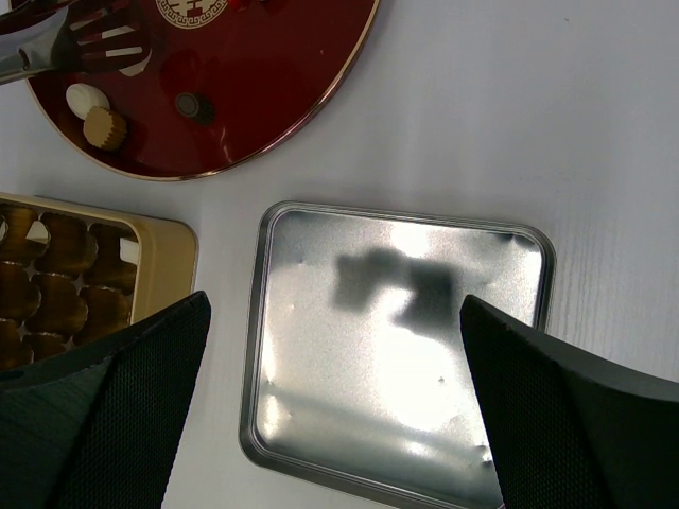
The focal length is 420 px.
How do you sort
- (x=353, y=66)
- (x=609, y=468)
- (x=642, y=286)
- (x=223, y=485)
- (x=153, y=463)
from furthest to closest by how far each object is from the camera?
1. (x=223, y=485)
2. (x=353, y=66)
3. (x=642, y=286)
4. (x=153, y=463)
5. (x=609, y=468)

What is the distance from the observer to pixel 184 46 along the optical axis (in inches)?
12.02

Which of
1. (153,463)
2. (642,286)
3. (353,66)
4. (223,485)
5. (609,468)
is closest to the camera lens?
(609,468)

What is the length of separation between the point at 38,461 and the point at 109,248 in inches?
9.49

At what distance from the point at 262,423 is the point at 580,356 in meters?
0.254

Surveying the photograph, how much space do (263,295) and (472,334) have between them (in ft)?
0.607

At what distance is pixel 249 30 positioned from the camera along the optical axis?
0.289 metres

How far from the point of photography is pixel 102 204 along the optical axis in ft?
1.091

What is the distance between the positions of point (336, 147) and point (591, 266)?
0.172m

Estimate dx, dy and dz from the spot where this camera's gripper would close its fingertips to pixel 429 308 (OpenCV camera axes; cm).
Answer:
(5.8, 1.6, 11.3)

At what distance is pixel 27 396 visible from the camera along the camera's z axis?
64mm

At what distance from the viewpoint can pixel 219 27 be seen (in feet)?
0.973

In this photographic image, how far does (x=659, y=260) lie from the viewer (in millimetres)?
228

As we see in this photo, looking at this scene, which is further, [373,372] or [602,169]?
[373,372]

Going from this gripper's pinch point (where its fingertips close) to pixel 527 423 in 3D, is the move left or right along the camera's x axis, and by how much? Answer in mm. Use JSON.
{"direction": "right", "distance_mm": 46}

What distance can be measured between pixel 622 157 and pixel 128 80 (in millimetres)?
345

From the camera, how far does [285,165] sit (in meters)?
0.288

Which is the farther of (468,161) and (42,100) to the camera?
(42,100)

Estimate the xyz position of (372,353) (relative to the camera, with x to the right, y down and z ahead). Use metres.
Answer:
(0.021, 0.066, 0.273)

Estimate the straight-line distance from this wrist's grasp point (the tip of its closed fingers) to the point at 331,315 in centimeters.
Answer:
13.3

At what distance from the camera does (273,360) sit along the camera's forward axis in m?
0.293

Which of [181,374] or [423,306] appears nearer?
[181,374]

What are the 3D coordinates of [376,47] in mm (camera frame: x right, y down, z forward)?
(23, -135, 270)

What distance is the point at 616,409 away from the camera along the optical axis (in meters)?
0.065

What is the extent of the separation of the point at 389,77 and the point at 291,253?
13.3cm

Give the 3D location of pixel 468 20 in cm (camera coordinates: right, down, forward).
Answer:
(7.8, -14.4, 25.3)

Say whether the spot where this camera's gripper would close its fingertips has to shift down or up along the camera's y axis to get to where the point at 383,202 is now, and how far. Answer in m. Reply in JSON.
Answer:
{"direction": "up", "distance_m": 0.052}
